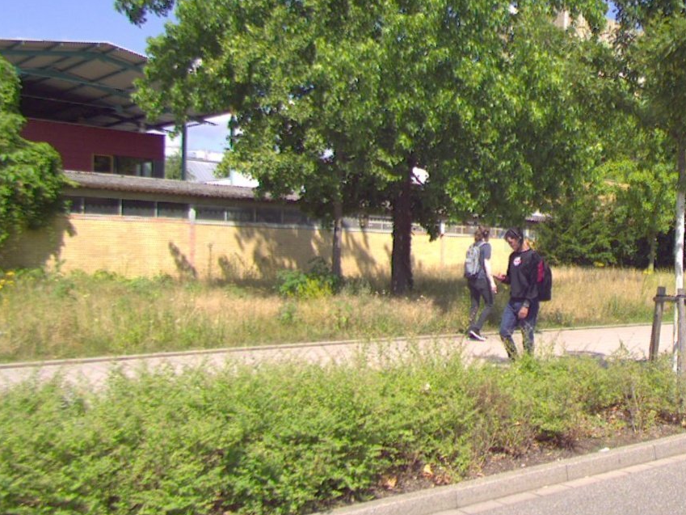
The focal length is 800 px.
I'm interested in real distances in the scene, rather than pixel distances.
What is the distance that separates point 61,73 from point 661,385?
142 ft

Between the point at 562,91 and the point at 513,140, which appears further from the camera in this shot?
the point at 513,140

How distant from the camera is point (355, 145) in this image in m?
13.3

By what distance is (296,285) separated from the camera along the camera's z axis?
14.6m

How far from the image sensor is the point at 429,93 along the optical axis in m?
13.0

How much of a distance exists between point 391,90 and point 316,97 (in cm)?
164

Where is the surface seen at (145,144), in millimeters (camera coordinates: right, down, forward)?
(-11148, -6312, 49969)

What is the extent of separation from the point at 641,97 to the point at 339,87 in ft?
18.7

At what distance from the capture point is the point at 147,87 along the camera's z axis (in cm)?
2134

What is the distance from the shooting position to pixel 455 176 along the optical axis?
13391 millimetres

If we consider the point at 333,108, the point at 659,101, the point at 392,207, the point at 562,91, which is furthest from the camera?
the point at 392,207

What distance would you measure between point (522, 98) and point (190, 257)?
15.4 meters

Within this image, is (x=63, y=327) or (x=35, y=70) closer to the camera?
(x=63, y=327)

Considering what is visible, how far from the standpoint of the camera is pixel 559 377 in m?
7.36

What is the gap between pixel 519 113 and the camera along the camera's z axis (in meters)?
12.9

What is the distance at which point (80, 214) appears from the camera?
23.8m

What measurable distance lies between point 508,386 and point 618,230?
34.7 metres

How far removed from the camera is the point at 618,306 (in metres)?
17.0

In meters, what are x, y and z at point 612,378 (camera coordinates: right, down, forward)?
(2.45, 1.08, 7.03)

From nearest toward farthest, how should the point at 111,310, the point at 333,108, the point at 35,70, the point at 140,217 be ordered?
the point at 111,310
the point at 333,108
the point at 140,217
the point at 35,70

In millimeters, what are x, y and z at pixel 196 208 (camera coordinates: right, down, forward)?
(-4313, -1429, 25872)

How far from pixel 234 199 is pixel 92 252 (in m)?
4.56

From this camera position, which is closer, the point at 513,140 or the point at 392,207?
the point at 513,140
